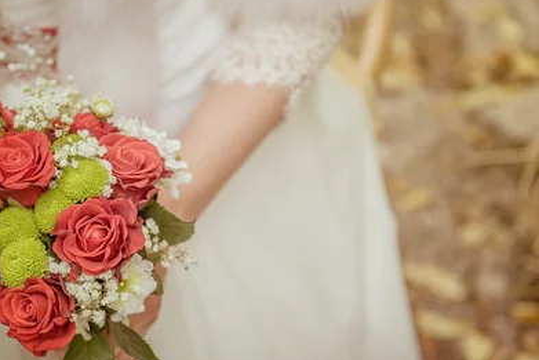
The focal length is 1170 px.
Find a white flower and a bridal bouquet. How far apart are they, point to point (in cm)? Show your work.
White flower: at (134, 288), depth ~ 86.5 cm
Bridal bouquet: at (50, 225), depth ~ 85.8 cm
Gap across the image ~ 7.7 cm
Depth gap = 86.5 - 85.8 = 0.7 cm
Distance = sqrt(gap across the image**2 + depth gap**2) = sqrt(7.7**2 + 0.7**2) = 7.7 cm
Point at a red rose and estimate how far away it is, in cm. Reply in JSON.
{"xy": [98, 235], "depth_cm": 82.9}
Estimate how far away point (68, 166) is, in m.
0.87
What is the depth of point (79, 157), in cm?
88.0
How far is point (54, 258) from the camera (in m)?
0.86
